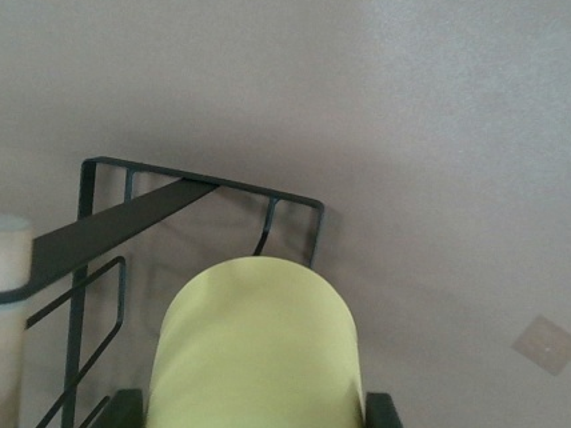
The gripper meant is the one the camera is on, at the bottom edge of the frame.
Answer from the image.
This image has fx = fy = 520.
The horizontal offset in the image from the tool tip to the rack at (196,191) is 3.4 centimeters to the left.
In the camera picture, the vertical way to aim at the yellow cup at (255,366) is up.
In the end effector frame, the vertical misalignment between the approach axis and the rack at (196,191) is 6.7 centimeters up.
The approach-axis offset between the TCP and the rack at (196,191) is 9.6 centimeters.
